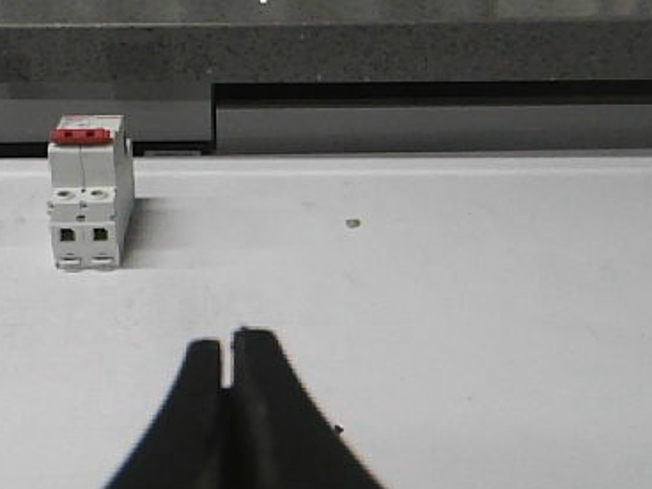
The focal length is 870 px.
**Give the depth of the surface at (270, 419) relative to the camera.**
It's roughly 9.2 cm from the lens.

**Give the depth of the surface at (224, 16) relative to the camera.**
It's roughly 53.9 cm from the lens.

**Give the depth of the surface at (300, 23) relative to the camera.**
It's roughly 53.1 cm from the lens.

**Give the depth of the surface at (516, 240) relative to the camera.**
It's roughly 50.9 cm from the lens.

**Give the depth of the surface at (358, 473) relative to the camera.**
It's roughly 8.4 cm from the lens.

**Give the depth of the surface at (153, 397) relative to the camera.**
It's roughly 38.6 cm from the lens.

